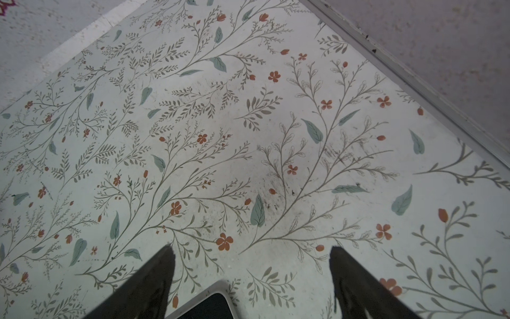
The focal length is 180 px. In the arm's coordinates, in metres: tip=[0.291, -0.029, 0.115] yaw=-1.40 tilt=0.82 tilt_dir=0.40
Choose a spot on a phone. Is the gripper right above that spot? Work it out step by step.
Phone: at (208, 305)
Going straight down, the gripper lands at: (277, 239)
Error right in the image ≈ -0.075 m
Error up in the image ≈ -0.062 m
Image right, in the arm's axes = (cos(yaw), sin(yaw)) = (cos(-1.40), sin(-1.40)) = (0.170, -0.985)
Image up, in the arm's axes = (-sin(yaw), cos(yaw)) = (0.985, 0.170)
Move = error right × image right + error up × image up = -0.075 × (0.170, -0.985) + (-0.062) × (0.985, 0.170) = (-0.074, 0.063) m
Goal = tip + move = (0.291, -0.029) + (-0.074, 0.063) = (0.217, 0.034) m
Distance to move = √((-0.074)² + 0.063²) = 0.097 m
Lined up (within 0.02 m)? 0.097 ≥ 0.02, so no
